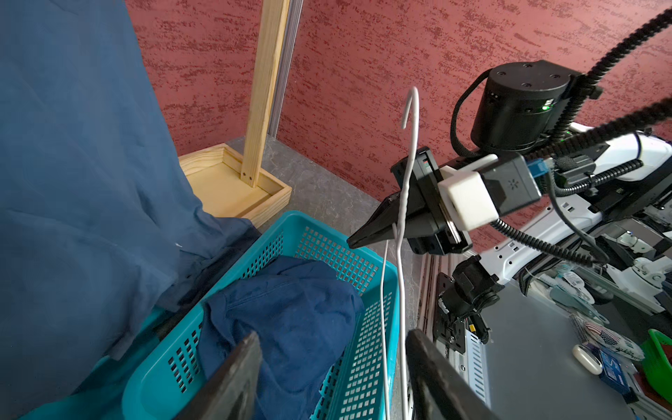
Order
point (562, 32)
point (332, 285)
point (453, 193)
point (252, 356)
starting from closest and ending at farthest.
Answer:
point (252, 356), point (453, 193), point (332, 285), point (562, 32)

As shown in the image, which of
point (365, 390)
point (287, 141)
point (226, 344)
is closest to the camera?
point (226, 344)

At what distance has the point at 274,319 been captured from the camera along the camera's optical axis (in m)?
0.323

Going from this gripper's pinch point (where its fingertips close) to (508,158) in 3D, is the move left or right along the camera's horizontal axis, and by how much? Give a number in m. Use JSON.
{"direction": "right", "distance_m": 0.104}

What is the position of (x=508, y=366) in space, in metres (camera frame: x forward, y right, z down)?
(0.524, 0.389, 0.329)

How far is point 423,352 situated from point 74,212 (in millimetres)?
208

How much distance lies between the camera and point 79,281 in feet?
0.541

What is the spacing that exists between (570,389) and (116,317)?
855 millimetres

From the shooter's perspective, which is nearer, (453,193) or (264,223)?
(453,193)

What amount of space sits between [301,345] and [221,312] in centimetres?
11.1

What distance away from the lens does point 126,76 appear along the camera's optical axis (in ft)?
0.961

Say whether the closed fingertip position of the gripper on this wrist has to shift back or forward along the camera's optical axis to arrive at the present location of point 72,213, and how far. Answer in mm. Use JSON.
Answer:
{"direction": "forward", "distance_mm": 52}

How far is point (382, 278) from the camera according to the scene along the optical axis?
0.423 meters

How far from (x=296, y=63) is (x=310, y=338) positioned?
0.796 meters

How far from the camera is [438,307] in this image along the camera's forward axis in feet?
1.840

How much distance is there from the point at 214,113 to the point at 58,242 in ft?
2.001

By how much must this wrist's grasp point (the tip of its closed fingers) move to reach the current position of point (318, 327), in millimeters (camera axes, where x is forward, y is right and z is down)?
(242, -21, 108)

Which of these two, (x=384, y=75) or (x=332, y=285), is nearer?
(x=332, y=285)

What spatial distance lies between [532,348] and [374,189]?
60.0 centimetres

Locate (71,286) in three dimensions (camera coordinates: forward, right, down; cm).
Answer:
(16.1, -17.9, 5.0)

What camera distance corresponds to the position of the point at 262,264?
16.32 inches

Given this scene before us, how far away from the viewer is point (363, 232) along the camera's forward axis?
22.7 centimetres

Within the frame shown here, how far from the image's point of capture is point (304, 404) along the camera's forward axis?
0.307 metres

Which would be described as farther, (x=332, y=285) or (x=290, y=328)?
(x=332, y=285)

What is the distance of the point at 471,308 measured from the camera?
1.687 ft

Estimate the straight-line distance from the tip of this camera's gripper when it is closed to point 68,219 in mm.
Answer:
177

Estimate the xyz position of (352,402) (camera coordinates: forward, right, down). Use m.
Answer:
(0.332, 0.027, 0.256)
